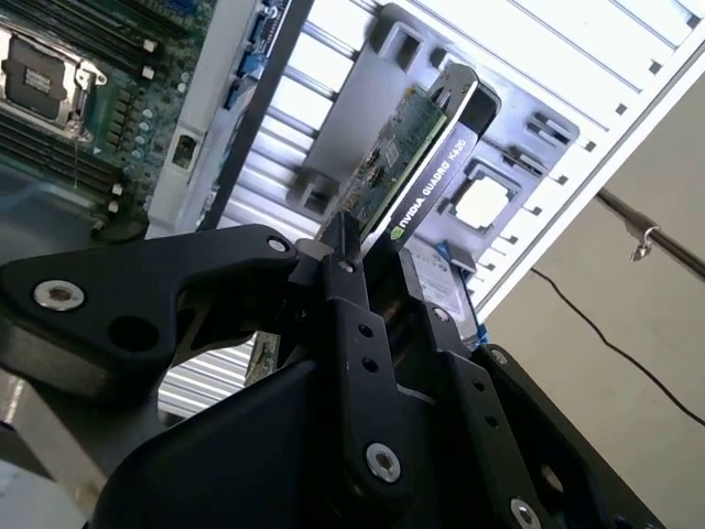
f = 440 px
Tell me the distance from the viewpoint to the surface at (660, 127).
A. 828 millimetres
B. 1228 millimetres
B. 1228 millimetres
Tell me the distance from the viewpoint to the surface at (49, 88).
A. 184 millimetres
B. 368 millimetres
B. 368 millimetres
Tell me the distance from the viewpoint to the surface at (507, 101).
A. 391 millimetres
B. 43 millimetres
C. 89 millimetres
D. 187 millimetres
A. 391 millimetres
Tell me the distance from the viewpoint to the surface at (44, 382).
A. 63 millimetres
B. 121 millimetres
A. 63 millimetres
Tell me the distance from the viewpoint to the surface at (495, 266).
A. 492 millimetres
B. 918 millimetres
A. 492 millimetres
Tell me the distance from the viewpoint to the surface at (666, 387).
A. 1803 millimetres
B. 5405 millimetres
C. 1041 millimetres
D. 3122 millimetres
A. 1803 millimetres
